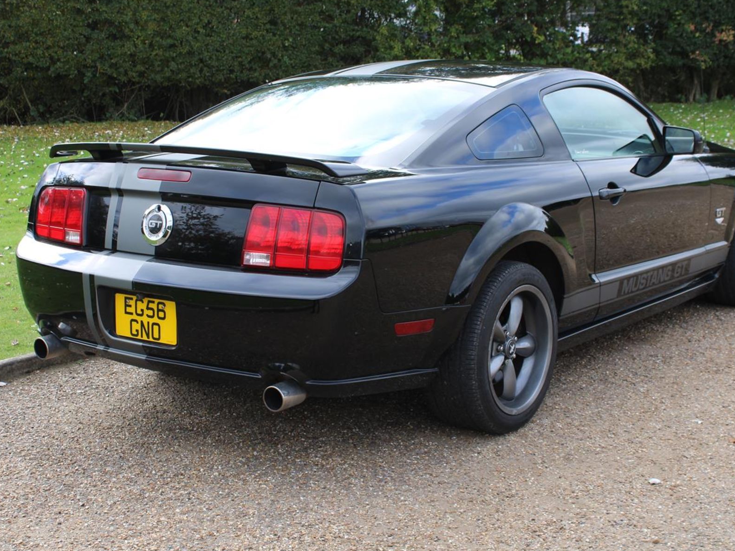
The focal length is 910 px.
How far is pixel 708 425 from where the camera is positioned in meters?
3.83

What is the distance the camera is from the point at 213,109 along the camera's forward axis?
15.1 ft

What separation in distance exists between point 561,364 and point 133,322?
2344 mm

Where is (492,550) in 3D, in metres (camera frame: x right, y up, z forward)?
(0.39, -0.85, 2.83)

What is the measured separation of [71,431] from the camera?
3904mm

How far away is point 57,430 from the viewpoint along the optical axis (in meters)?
3.91

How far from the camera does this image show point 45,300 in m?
3.67

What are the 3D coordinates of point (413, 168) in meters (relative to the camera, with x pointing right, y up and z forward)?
(0.17, 0.41, 3.49)

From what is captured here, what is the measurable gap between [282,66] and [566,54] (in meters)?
6.50

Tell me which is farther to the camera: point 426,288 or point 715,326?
point 715,326

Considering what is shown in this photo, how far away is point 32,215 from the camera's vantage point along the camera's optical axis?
3876mm

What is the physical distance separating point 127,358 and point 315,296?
33.5 inches

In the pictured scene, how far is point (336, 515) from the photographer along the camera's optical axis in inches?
121

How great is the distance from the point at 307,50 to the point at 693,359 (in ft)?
50.5

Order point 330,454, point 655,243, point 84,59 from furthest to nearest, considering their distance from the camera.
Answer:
point 84,59
point 655,243
point 330,454

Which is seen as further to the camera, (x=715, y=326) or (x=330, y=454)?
(x=715, y=326)

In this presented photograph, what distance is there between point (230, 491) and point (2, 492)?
82cm

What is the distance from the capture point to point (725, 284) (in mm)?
5620

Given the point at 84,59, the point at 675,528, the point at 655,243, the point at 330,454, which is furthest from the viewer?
the point at 84,59

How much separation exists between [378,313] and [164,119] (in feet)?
57.6

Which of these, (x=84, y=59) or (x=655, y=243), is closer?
(x=655, y=243)

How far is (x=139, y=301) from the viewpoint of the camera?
3.34 m

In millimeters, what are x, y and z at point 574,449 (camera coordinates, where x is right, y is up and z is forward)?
(824, -693, 3616)
